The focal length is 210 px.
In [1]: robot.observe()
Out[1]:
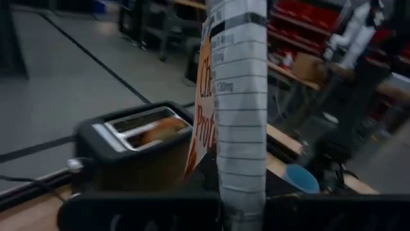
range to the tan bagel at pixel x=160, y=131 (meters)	0.37
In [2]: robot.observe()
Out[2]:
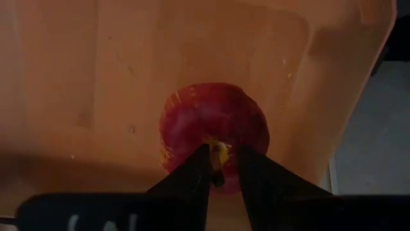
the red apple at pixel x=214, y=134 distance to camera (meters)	0.12
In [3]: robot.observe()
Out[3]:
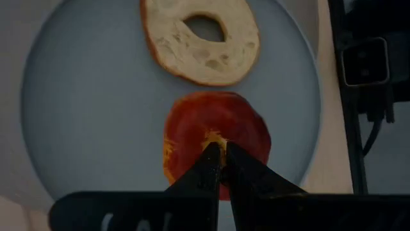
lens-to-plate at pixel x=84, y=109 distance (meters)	0.18
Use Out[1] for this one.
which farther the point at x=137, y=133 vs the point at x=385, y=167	point at x=385, y=167
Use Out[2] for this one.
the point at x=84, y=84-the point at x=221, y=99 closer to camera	point at x=221, y=99
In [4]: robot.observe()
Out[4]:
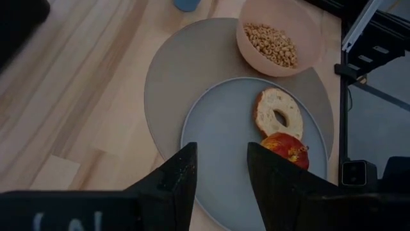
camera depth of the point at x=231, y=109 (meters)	0.37
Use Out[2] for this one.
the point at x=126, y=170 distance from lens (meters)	0.22
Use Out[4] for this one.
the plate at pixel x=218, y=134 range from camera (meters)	0.35
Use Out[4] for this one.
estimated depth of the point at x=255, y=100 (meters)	0.39
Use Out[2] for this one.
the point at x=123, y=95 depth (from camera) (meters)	0.19
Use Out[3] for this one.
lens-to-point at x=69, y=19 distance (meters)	0.17
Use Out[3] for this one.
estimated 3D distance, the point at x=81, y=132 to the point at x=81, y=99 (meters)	0.03
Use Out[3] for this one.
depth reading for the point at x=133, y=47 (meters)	0.19
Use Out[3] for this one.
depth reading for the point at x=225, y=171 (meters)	0.10
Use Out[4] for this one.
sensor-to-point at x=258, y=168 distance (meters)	0.09
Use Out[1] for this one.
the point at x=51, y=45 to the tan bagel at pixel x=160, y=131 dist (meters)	3.35
